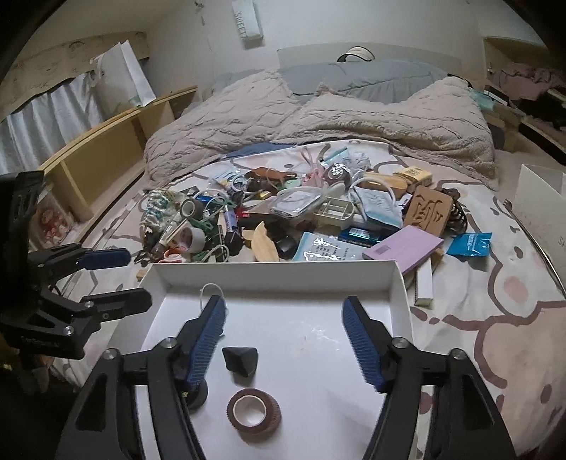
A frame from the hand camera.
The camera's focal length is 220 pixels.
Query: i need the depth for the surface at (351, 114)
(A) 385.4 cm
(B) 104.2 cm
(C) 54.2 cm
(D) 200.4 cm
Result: (C)
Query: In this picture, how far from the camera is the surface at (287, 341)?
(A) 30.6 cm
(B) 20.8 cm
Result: (B)
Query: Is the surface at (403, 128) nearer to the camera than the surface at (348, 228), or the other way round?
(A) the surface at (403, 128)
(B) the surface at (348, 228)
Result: (B)
